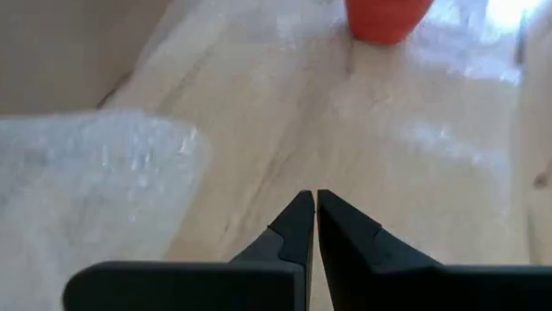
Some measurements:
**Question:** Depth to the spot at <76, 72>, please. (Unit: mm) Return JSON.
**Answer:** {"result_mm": 226}

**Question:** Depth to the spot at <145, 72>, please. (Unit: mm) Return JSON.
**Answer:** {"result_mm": 265}

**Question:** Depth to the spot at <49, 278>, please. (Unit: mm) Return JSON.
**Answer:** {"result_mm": 174}

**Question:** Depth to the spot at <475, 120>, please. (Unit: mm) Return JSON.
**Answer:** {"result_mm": 226}

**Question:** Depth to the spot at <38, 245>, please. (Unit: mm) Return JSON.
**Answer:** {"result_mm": 184}

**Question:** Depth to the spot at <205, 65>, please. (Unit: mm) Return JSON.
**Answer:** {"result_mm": 267}

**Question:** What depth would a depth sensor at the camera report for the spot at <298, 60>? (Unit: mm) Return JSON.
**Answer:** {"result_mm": 268}

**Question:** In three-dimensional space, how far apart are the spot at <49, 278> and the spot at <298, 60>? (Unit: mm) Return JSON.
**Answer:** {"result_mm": 237}

